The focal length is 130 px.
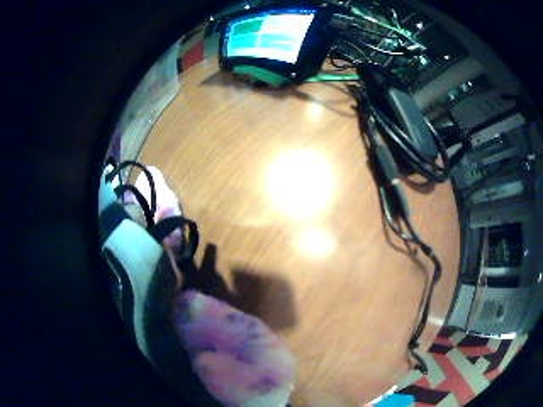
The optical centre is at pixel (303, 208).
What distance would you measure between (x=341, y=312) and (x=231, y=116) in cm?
17.7

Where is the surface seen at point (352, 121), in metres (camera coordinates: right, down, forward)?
(0.049, -0.088, 0.109)

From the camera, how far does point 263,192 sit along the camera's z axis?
7.6 centimetres

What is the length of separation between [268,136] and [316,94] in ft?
0.277

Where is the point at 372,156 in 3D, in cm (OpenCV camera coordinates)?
(6.3, -4.7, 10.4)

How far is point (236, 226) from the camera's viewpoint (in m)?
0.069

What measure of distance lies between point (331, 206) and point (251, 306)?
0.266 feet

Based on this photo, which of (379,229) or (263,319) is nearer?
(263,319)

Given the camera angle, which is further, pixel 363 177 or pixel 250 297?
pixel 363 177

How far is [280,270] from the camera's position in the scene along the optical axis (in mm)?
70

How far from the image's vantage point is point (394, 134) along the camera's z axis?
0.306ft

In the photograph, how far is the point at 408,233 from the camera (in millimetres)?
93

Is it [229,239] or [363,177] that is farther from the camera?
[363,177]

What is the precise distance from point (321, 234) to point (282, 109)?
4.29 inches

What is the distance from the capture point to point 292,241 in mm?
74

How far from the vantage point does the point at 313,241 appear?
7.7cm

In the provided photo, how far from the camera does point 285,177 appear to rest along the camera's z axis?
3.18 inches

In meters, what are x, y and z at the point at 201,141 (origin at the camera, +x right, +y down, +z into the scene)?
(-0.078, -0.051, 0.073)

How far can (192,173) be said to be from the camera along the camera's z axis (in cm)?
6.7

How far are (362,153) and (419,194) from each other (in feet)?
0.269

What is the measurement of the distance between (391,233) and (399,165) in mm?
69
